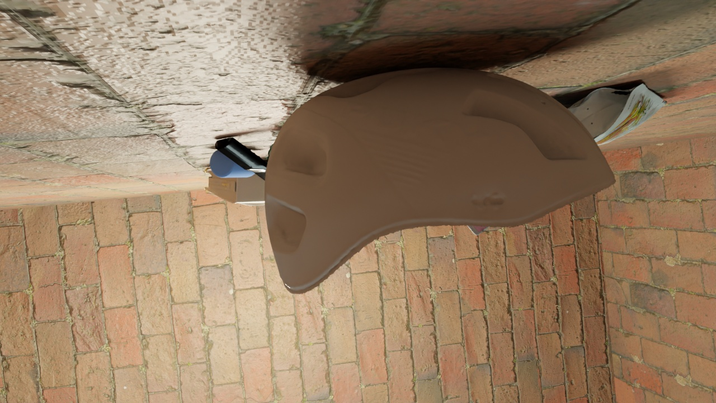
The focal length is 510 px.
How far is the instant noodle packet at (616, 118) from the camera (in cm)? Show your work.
Edges: (586, 128), (647, 87)
Real size ≈ 10.6 cm
Size in the image = √((647 - 586)² + (128 - 87)²) = 73 px
Depth = focal length · real size / size in the image = 510 · 10.6 / 73 = 74.1 cm
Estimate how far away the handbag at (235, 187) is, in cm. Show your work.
Edges: (206, 187), (264, 193)
Real size ≈ 14.1 cm
Size in the image = √((264 - 206)² + (193 - 187)²) = 58 px
Depth = focal length · real size / size in the image = 510 · 14.1 / 58 = 124.0 cm
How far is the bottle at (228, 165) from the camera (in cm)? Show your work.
Edges: (212, 153), (251, 176)
Real size ≈ 7.9 cm
Size in the image = √((251 - 212)² + (176 - 153)²) = 45 px
Depth = focal length · real size / size in the image = 510 · 7.9 / 45 = 89.5 cm
